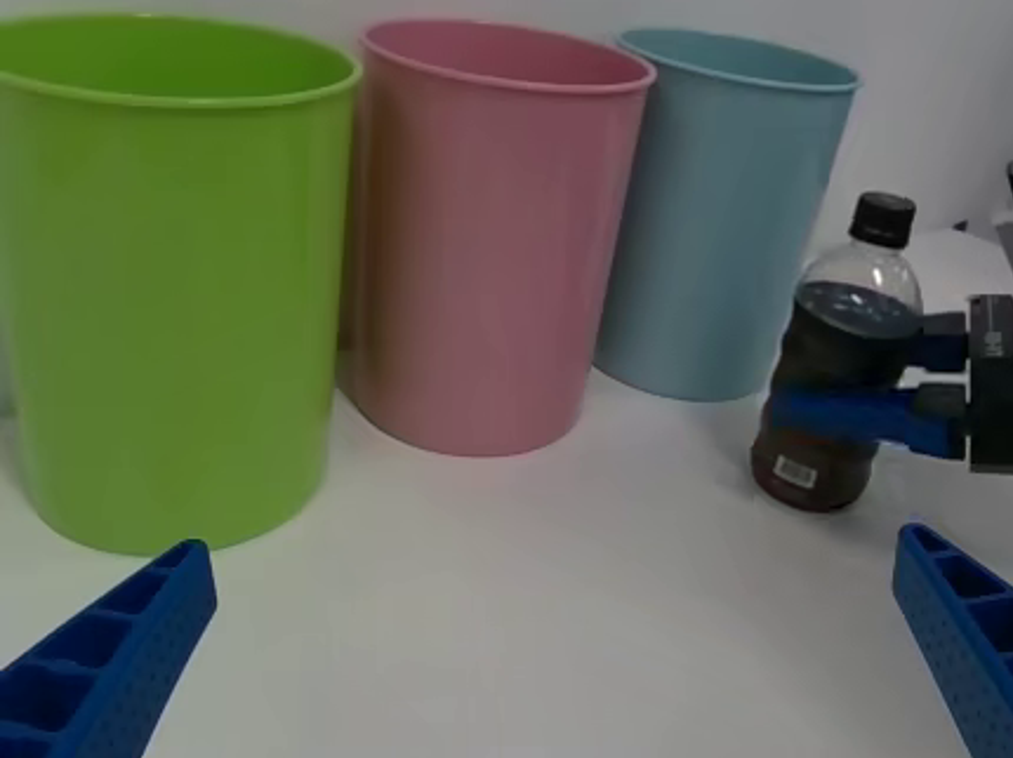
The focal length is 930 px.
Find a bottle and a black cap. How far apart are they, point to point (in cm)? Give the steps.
Bottle: at (861, 311), depth ≈ 44.9 cm
Black cap: at (877, 217), depth ≈ 46.7 cm
Difference in the image plane ≈ 4.9 cm
Depth difference = 46.7 − 44.9 = 1.8 cm
Distance = √(difference in the image plane² + depth difference²) = √(4.9² + 1.8²) = 5.2 cm
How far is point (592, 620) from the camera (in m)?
0.406
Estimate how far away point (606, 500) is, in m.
0.490
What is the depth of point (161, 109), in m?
0.328
